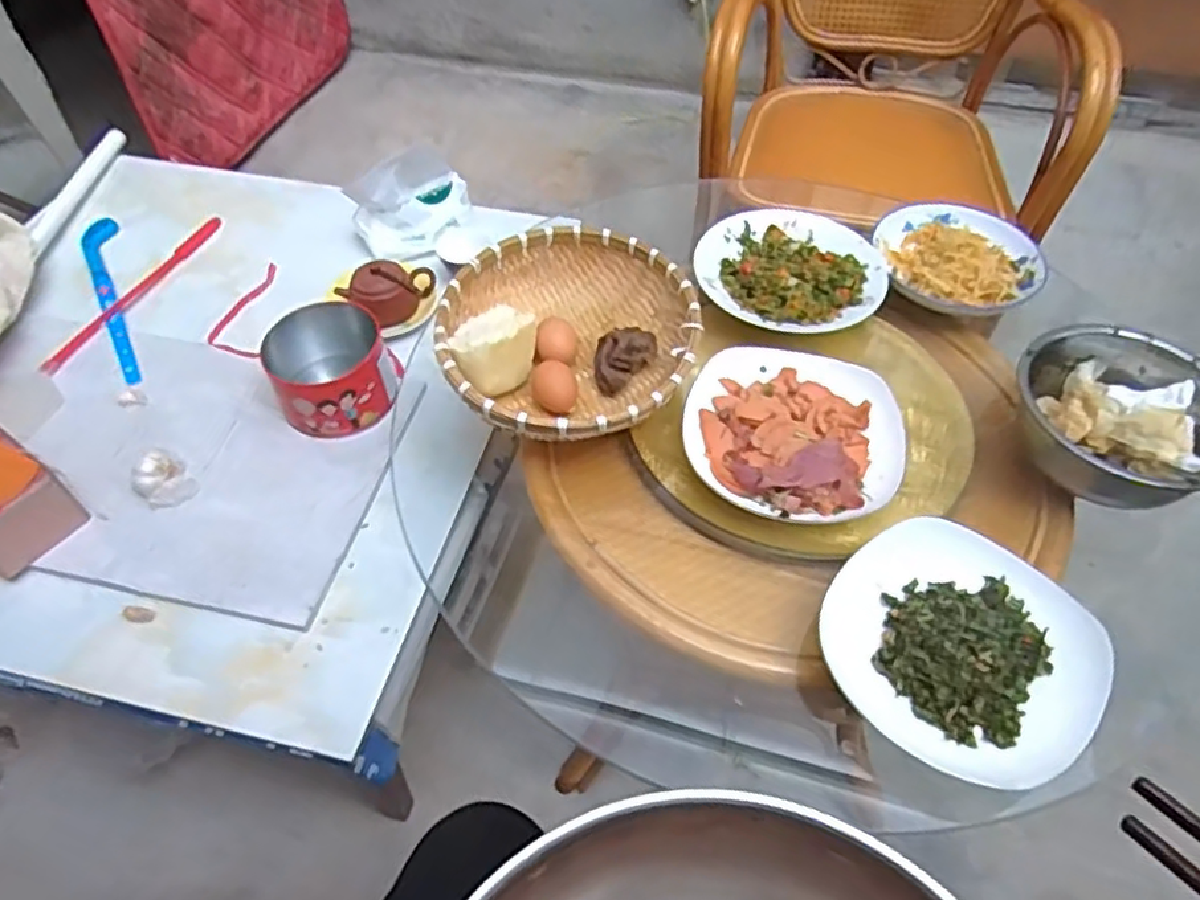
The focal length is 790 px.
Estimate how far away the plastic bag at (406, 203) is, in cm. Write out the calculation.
Opposite edges: (360, 237), (457, 173)
True span ≈ 16.0 cm
Span in the image = √((457 − 360)² + (237 − 173)²) = 116 px
Distance from the camera = focal length × true span ÷ span in the image = 790 × 16.0 ÷ 116 = 109.0 cm
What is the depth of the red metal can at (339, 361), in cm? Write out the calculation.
Opposite edges: (300, 307), (363, 431)
True span ≈ 16.0 cm
Span in the image = √((363 − 300)² + (431 − 307)²) = 139 px
Distance from the camera = focal length × true span ÷ span in the image = 790 × 16.0 ÷ 139 = 90.9 cm
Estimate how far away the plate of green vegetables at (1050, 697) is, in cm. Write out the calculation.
Opposite edges: (839, 571), (1091, 741)
True span ≈ 22.3 cm
Span in the image = √((1091 − 839)² + (741 − 571)²) = 304 px
Distance from the camera = focal length × true span ÷ span in the image = 790 × 22.3 ÷ 304 = 58.0 cm
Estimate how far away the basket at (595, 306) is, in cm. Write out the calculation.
Opposite edges: (434, 331), (701, 331)
True span ≈ 25.5 cm
Span in the image = 701 − 434 = 267 px
Distance from the camera = focal length × true span ÷ span in the image = 790 × 25.5 ÷ 267 = 75.4 cm
